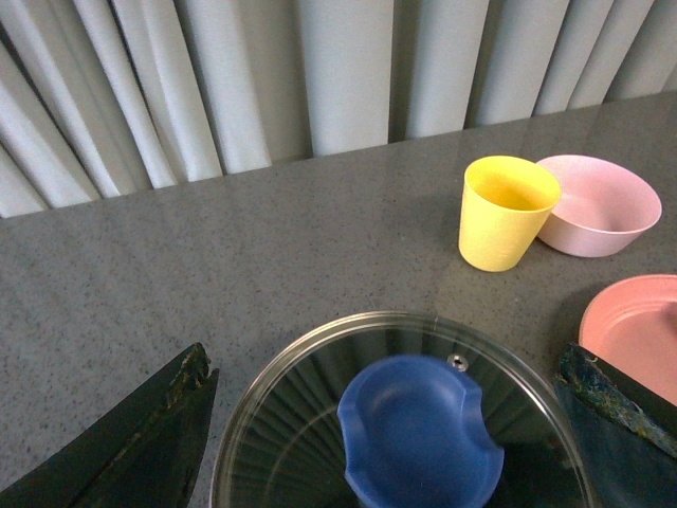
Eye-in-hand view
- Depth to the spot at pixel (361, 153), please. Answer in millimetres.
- 540 mm.
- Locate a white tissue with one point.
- I don't see a white tissue.
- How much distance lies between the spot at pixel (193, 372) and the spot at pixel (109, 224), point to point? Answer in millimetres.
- 424 mm.
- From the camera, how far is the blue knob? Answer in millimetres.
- 157 mm.
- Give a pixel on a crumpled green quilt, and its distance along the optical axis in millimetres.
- I don't see a crumpled green quilt.
